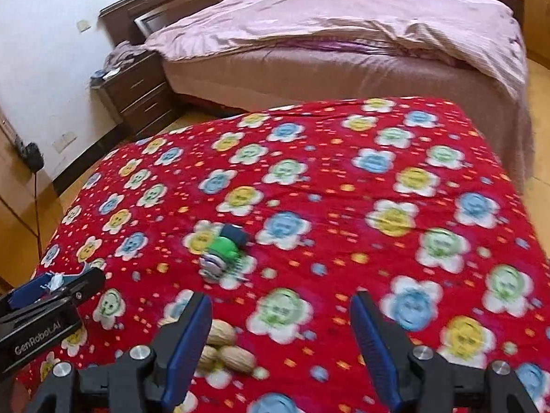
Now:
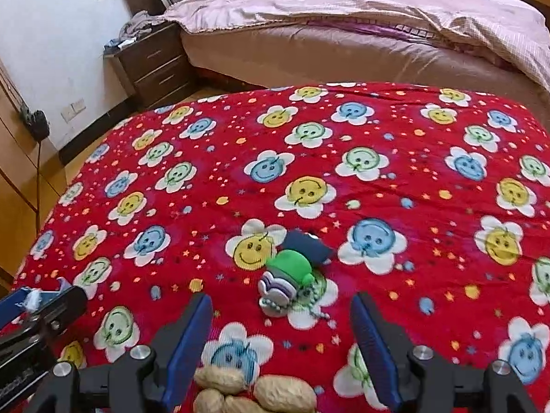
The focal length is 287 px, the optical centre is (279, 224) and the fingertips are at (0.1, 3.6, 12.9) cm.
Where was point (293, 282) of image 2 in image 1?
[221, 257]
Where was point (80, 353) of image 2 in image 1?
[83, 329]
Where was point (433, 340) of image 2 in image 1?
[323, 294]
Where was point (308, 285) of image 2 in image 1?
[232, 259]
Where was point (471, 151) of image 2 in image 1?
[381, 150]
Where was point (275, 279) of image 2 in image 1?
[210, 256]
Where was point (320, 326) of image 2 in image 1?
[241, 286]
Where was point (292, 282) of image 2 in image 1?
[221, 257]
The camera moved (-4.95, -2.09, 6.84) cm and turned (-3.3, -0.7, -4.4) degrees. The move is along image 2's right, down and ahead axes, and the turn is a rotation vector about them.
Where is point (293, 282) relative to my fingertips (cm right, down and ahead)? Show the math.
Match in image 1: (221, 257)
Lens distortion: small
Without the rotation = (221, 257) rotated by (3.3, 0.7, 4.4) degrees = (223, 236)
Shift in x = 223 − 293 = -70 px
Pixels from centre = 223 − 279 = -56 px
Depth = (focal length × move right − pixels from centre × move ahead) ÷ shift = (287 × (-4.95) − (-56) × 6.84) ÷ (-70) = (-1420.65 − (-383.04)) ÷ (-70) = -1037.61 ÷ (-70) = 14.8 cm
Right of the camera = (x − centre x) × depth ÷ focal length = (293 − 279) × 14.8 ÷ 287 = 0.7 cm
Down from the camera = (y − centre y) × depth ÷ focal length = (282 − 224) × 14.8 ÷ 287 = 3.0 cm
From the fingertips = (right, down, depth) − fingertips = (0.7, 3.0, 14.8) − (0.1, 3.6, 12.9) = (0.6, -0.6, 1.9) cm
Between the fingers? no
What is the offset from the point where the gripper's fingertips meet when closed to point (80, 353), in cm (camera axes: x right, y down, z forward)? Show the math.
Match in image 1: (83, 329)
Lens distortion: too large to triangulate
Estimated depth ≈ 15.3 cm
Right of the camera ≈ -14.3 cm
Down from the camera ≈ 9.2 cm
From the fingertips = (right, down, depth) − fingertips = (-14.3, 9.2, 15.3) − (0.1, 3.6, 12.9) = (-14.4, 5.6, 2.4) cm
Between the fingers? no
